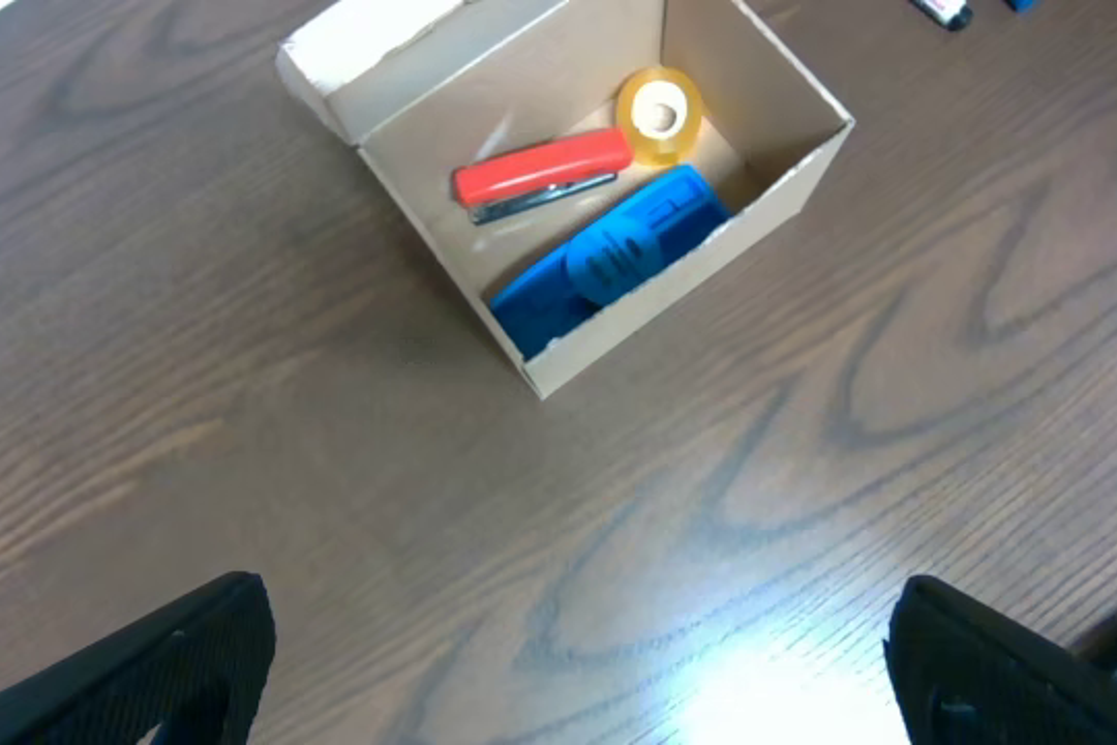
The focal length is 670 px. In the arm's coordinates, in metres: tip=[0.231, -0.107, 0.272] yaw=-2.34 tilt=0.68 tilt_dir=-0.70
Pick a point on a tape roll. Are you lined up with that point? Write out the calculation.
Tape roll: pixel (658, 110)
Going straight down, the gripper lands at: (599, 548)
Gap right in the picture ≈ 0.034 m
Gap up in the picture ≈ 0.252 m
Picture right, in the arm's axes = (cos(yaw), sin(yaw)) = (cos(-2.34), sin(-2.34)) = (-0.696, -0.718)
Picture up, in the arm's axes = (-sin(yaw), cos(yaw)) = (0.718, -0.696)
Move = gap right · picture right + gap up · picture up = 0.034 · (-0.696, -0.718) + 0.252 · (0.718, -0.696) = (0.157, -0.200) m
New position = tip + move = (0.231, -0.107) + (0.157, -0.200) = (0.388, -0.307) m
Distance to move = √(0.157² + (-0.200)²) = 0.254 m
Lined up (within 0.02 m)? 0.254 ≥ 0.02, so no
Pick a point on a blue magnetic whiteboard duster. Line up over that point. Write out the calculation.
Blue magnetic whiteboard duster: pixel (662, 220)
Going straight down, the gripper lands at: (599, 548)
Gap right in the picture ≈ 0.035 m
Gap up in the picture ≈ 0.177 m
Picture right, in the arm's axes = (cos(yaw), sin(yaw)) = (cos(-2.34), sin(-2.34)) = (-0.696, -0.718)
Picture up, in the arm's axes = (-sin(yaw), cos(yaw)) = (0.718, -0.696)
Move = gap right · picture right + gap up · picture up = 0.035 · (-0.696, -0.718) + 0.177 · (0.718, -0.696) = (0.103, -0.148) m
New position = tip + move = (0.231, -0.107) + (0.103, -0.148) = (0.334, -0.255) m
Distance to move = √(0.103² + (-0.148)²) = 0.180 m
Already lined up (within 0.02 m)? 0.180 ≥ 0.02, so no
